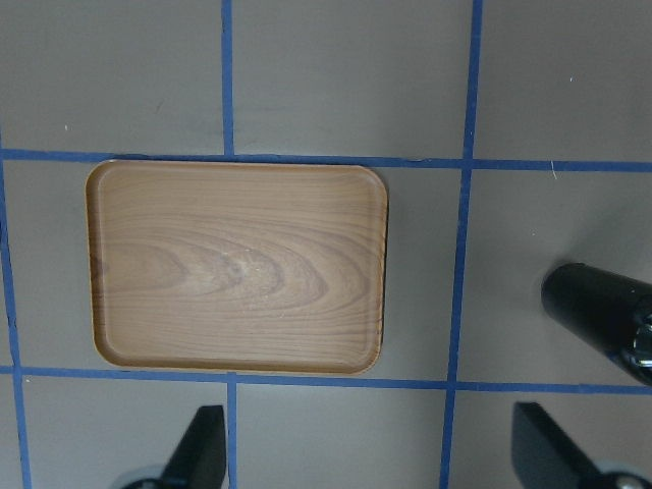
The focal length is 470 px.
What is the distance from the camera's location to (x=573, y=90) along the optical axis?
0.47 meters

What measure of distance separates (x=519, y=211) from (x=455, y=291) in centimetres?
10.6

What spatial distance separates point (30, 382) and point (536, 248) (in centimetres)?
57.8

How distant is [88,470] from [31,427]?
8.2 cm

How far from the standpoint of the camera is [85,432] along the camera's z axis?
0.54 m

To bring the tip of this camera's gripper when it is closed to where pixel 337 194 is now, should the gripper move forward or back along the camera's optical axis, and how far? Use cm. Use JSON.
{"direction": "forward", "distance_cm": 32.8}

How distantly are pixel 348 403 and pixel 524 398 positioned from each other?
194mm

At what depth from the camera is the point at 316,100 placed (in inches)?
18.73

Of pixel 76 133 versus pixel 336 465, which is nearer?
pixel 76 133

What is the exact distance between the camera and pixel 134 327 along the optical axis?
0.52 metres

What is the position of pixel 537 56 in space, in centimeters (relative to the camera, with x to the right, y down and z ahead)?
(20.5, -18.7, 46.4)

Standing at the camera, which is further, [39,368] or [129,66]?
[39,368]

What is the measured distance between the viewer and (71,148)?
48.9 centimetres

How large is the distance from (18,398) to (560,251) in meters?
0.62

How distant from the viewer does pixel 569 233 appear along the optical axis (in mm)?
492

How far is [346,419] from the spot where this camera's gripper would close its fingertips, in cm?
39.5

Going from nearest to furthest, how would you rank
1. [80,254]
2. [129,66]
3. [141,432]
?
[129,66], [80,254], [141,432]

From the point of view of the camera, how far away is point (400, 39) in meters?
0.46

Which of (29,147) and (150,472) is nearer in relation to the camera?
(29,147)

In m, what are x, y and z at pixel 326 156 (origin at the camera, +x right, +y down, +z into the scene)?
(-0.002, -0.092, 0.485)

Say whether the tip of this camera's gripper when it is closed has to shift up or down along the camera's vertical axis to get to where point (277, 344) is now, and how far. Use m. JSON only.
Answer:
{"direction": "down", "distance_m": 0.050}

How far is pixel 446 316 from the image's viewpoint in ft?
1.67

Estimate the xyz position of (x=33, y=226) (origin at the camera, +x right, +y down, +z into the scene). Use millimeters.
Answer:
(-315, -21, 503)

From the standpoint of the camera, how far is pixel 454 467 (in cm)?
53.8

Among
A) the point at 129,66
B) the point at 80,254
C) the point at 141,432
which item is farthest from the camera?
the point at 141,432

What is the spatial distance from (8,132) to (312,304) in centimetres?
36.2

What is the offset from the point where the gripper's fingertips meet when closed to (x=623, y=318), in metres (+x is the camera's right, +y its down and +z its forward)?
(0.214, -0.002, 0.201)
